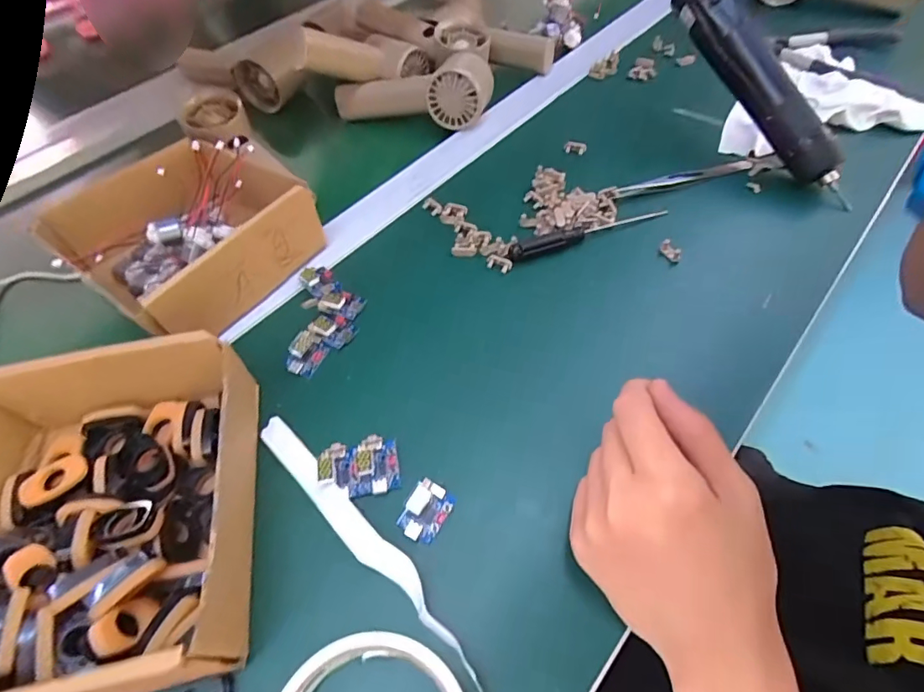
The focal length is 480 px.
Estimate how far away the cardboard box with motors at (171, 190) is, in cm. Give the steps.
Edge pixels: (123, 315), (290, 175)
True size: about 16.6 cm
Apparent size = sqrt((290 - 123)^2 + (315 - 175)^2) = 218 px
Depth = focal length * true size / apparent size = 480 * 16.6 / 218 = 36.6 cm
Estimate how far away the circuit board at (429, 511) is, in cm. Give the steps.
Edge pixels: (441, 486), (409, 539)
True size: about 3.4 cm
Apparent size = sqrt((441 - 409)^2 + (539 - 486)^2) = 62 px
Depth = focal length * true size / apparent size = 480 * 3.4 / 62 = 26.3 cm
